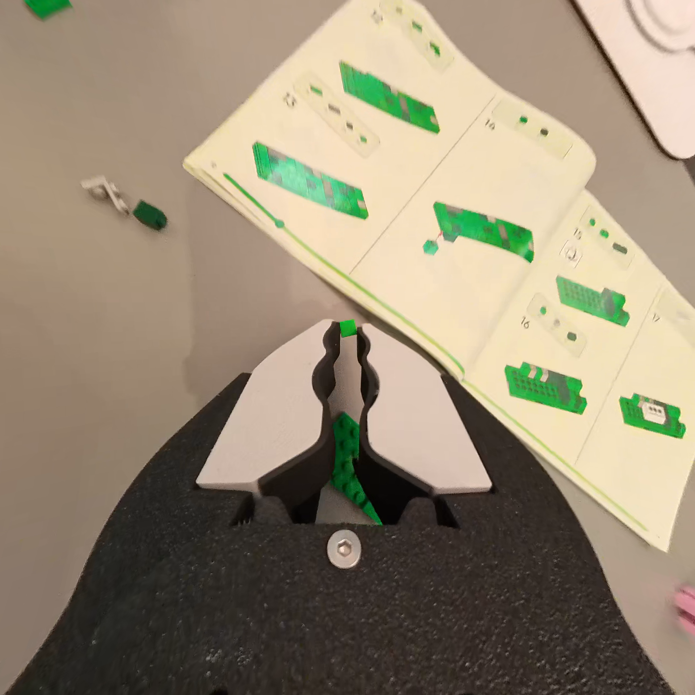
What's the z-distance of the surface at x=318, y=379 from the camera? Estimated at 0.094 m.
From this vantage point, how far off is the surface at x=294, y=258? That's 0.158 m.
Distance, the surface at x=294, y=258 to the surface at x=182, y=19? About 0.133 m, straight-line.
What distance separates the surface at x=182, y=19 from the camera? Approximately 0.150 m.
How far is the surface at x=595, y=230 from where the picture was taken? Roughly 0.212 m.
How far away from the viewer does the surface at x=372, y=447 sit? Its depth is about 0.071 m.
